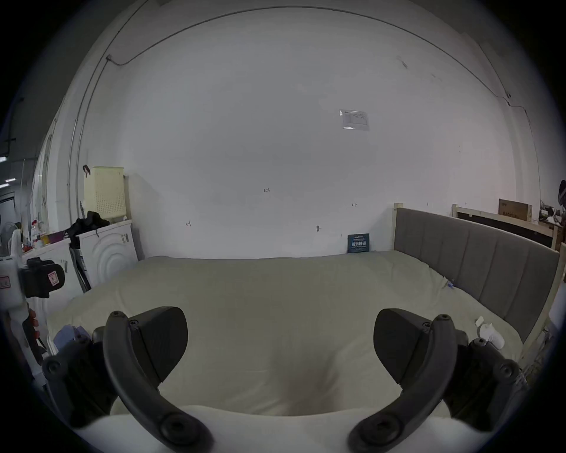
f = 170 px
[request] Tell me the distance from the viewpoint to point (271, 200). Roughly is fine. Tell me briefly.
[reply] Relative to the camera, point (271, 200) sits at a depth of 113 cm.
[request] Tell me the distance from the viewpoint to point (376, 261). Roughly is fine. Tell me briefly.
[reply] Relative to the camera, point (376, 261) sits at a depth of 91 cm.
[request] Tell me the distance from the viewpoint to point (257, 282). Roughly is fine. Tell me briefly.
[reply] Relative to the camera, point (257, 282) sits at a depth of 80 cm.
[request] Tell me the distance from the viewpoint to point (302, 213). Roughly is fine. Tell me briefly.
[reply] Relative to the camera, point (302, 213) sits at a depth of 114 cm.
